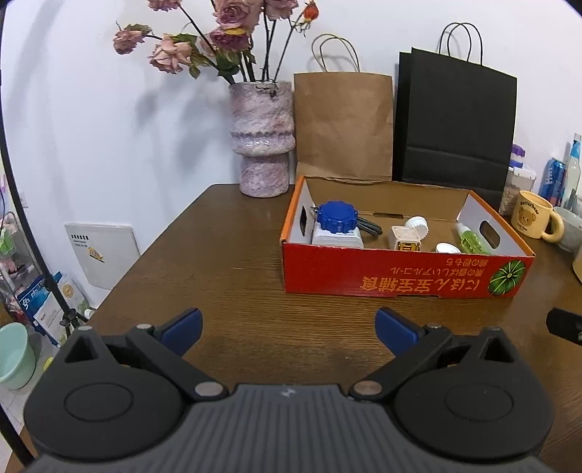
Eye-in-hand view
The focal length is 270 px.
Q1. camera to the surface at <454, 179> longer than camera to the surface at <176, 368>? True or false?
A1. true

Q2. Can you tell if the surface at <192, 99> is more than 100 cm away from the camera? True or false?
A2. false

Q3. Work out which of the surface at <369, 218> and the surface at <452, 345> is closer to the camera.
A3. the surface at <452, 345>

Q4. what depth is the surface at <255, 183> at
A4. approx. 55.3 cm

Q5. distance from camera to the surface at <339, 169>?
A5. approx. 55.1 cm

